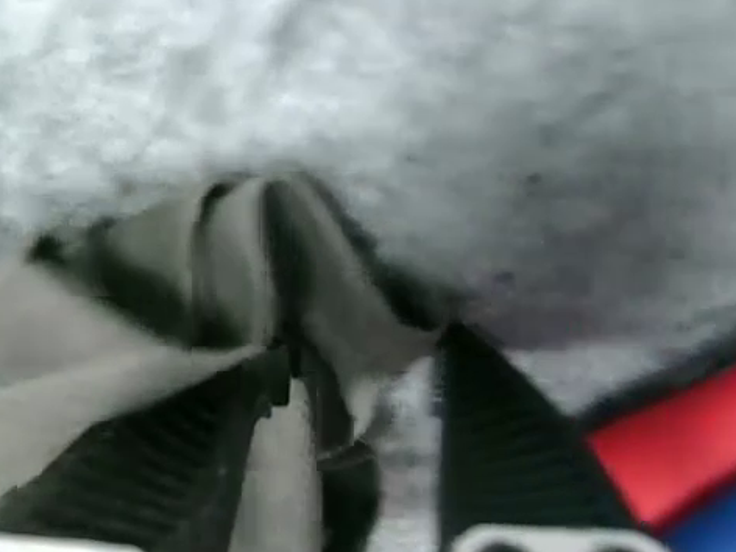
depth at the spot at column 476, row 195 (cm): 10
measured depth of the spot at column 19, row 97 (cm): 9
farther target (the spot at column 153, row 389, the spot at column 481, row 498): spot at column 153, row 389
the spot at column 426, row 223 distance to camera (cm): 10
